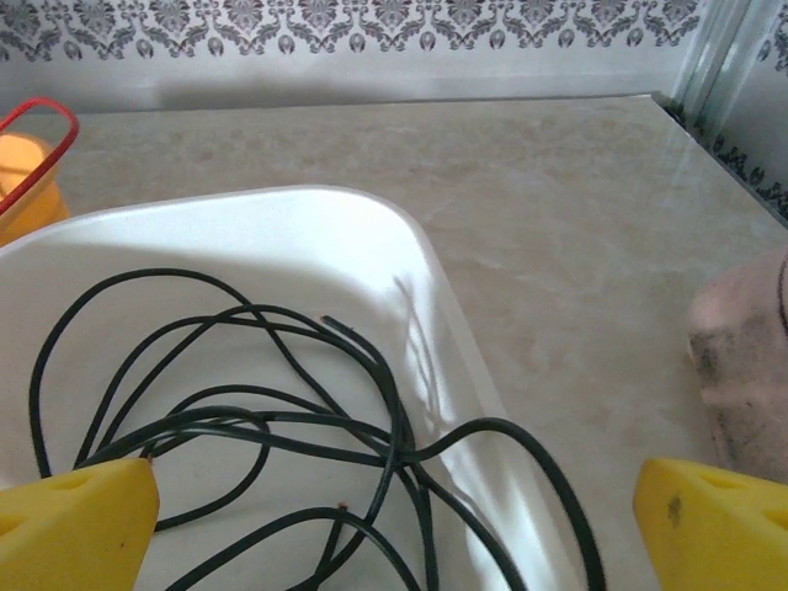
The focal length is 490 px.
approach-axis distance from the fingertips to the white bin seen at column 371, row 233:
5 inches
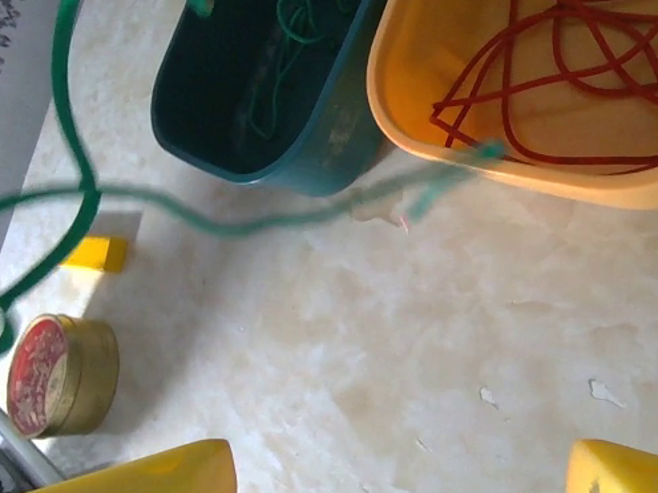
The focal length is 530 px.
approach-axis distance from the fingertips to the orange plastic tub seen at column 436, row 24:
8 inches
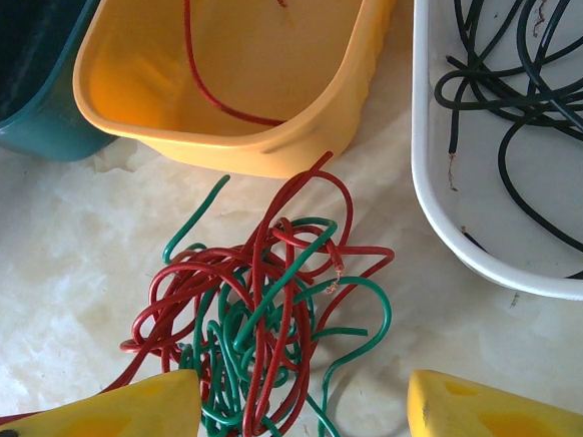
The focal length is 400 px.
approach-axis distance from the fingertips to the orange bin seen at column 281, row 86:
8 inches
